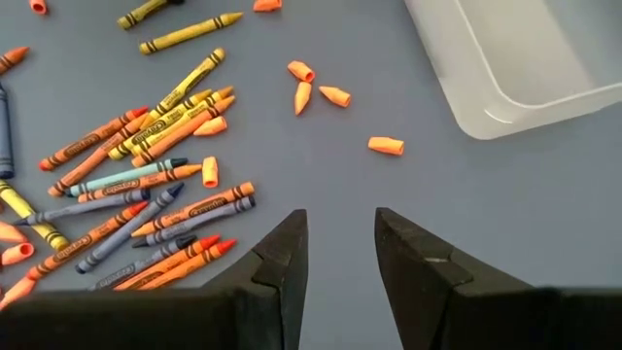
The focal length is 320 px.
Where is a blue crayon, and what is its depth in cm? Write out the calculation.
Location: (100, 253)
Opposite edges: (78, 272), (183, 184)
Apparent size = sqrt((183 - 78)^2 + (272 - 184)^2) = 137 px
Physical size: about 9.2 cm
Distance from the camera = focal length * physical size / apparent size = 320 * 9.2 / 137 = 21.5 cm
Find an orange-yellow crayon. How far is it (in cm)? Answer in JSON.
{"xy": [210, 254], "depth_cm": 21.5}
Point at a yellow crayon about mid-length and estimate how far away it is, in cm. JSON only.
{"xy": [225, 19], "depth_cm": 27.0}
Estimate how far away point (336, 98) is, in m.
0.239
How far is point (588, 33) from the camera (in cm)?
23.6
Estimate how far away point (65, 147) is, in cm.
25.0
